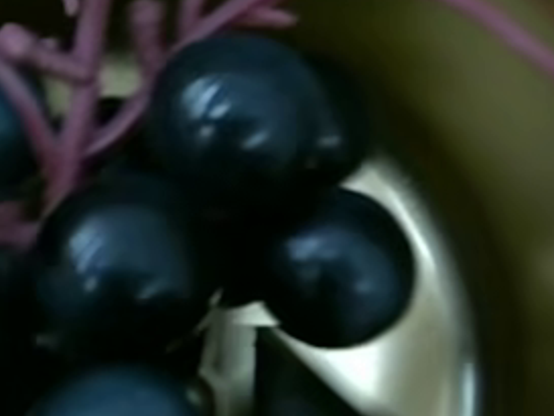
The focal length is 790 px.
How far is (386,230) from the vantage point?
0.100 meters

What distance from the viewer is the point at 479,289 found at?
141 millimetres

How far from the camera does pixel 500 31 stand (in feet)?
0.296

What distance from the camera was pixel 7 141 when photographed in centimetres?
9.1

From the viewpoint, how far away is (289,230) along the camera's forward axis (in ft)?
0.320

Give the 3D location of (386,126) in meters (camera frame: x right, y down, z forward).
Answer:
(0.018, -0.014, 0.134)

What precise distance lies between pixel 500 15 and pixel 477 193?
1.85 inches

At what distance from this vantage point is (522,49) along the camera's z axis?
0.299ft

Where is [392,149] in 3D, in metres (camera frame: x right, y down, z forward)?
(0.019, -0.010, 0.137)

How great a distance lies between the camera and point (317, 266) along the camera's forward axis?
0.316 ft

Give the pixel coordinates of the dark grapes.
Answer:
(108, 260)

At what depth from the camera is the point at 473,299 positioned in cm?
14.4
